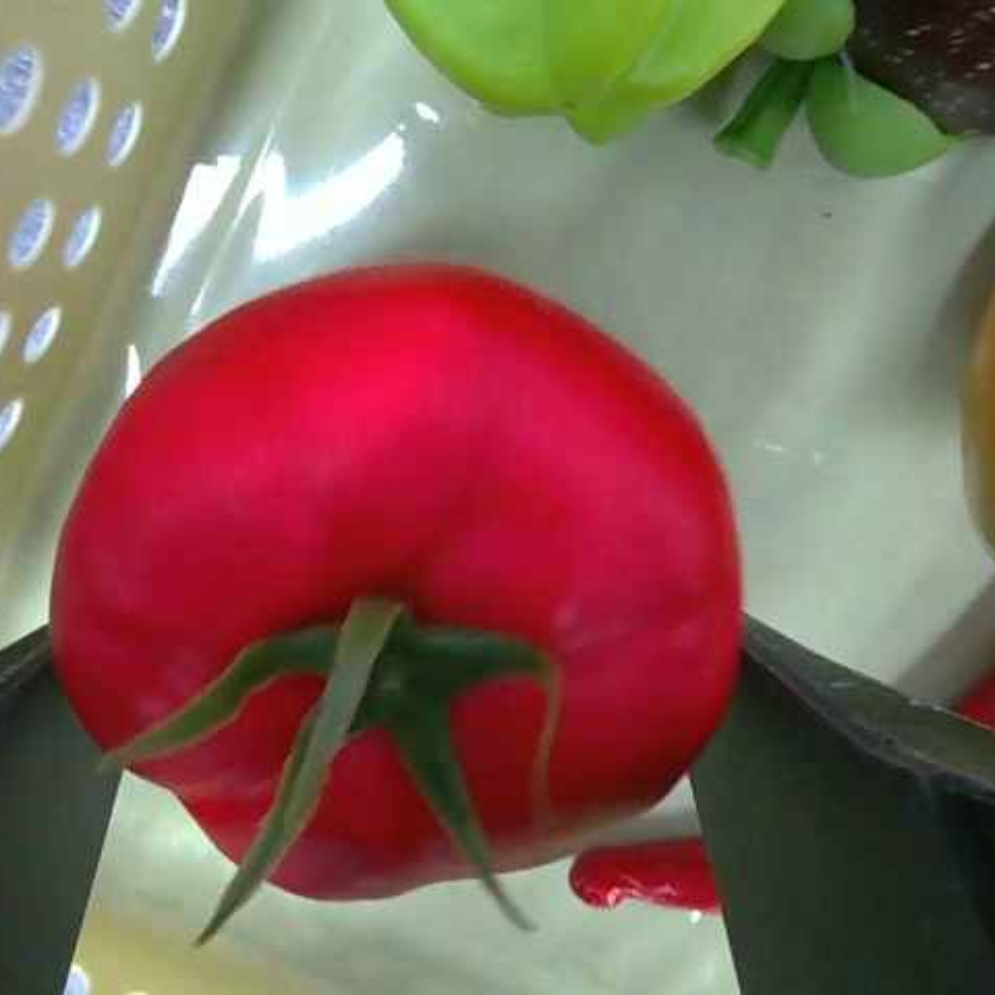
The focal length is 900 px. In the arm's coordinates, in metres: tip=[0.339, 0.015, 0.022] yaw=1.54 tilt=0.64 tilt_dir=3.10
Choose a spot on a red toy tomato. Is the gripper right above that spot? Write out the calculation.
Red toy tomato: at (392, 521)
Going straight down, the gripper lands at: (402, 612)
Gap right in the image ≈ -0.001 m
Gap up in the image ≈ 0.031 m
Image right, in the arm's axes = (cos(yaw), sin(yaw)) = (cos(1.54), sin(1.54)) = (0.031, 1.000)
Image up, in the arm's axes = (-sin(yaw), cos(yaw)) = (-1.000, 0.031)
Move = gap right * image right + gap up * image up = -0.001 * (0.031, 1.000) + 0.031 * (-1.000, 0.031) = (-0.031, 0.000) m
Target = tip + move = (0.339, 0.015) + (-0.031, 0.000) = (0.308, 0.015) m
Length of the move = sqrt((-0.031)^2 + 0.000^2) = 0.031 m
Lined up (within 0.02 m)? 0.031 >= 0.02, so no
